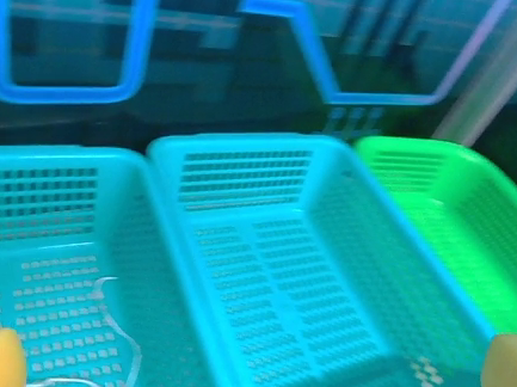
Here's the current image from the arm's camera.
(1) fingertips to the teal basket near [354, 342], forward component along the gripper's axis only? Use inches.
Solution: About 11.9 inches
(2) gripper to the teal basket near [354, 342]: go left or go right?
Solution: Right
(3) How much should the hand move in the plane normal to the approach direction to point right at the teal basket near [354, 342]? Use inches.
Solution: Right: 4.3 inches, then down: 12.0 inches
